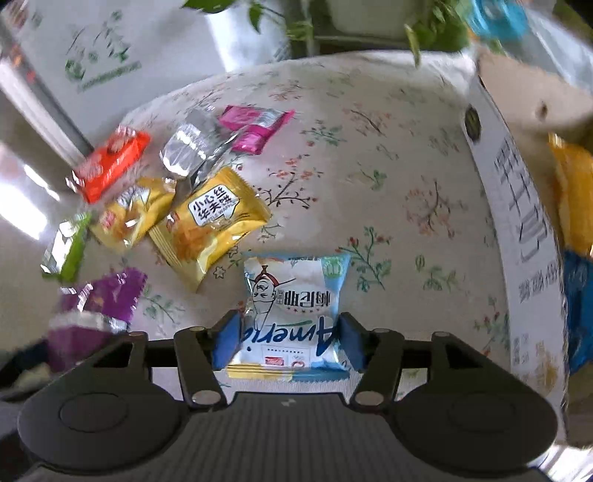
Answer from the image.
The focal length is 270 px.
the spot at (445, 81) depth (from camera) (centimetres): 27.3
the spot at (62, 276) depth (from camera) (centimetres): 20.1
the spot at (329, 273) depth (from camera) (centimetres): 14.6
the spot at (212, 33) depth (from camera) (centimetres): 27.3
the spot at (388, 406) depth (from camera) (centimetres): 5.3
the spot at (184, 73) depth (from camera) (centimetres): 34.3
